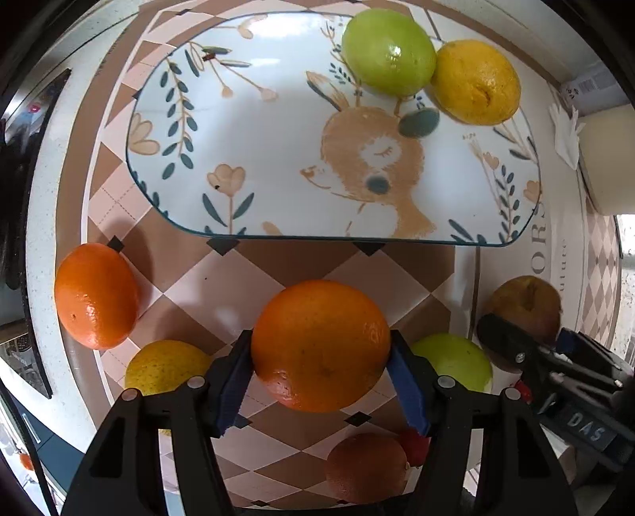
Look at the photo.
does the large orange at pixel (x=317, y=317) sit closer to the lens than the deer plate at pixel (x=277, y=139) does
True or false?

True.

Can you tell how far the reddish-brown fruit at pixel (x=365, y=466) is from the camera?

10.8 centimeters.

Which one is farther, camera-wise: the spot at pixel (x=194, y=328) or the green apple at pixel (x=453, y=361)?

The spot at pixel (x=194, y=328).

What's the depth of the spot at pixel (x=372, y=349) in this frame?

9.1 centimeters.

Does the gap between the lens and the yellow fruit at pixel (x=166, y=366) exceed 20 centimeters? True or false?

False.

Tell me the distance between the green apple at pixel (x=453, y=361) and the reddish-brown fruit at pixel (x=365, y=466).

8.2 centimeters.

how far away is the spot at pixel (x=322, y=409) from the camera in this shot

9.1 centimeters.

